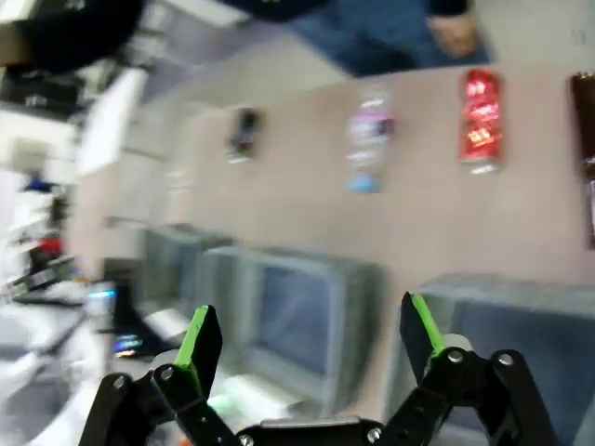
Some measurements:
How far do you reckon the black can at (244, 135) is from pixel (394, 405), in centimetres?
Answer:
58.3 cm
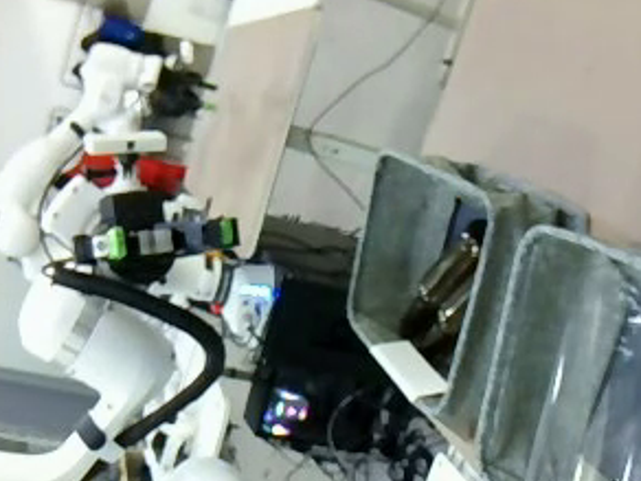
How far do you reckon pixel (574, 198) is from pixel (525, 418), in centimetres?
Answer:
23.0 cm
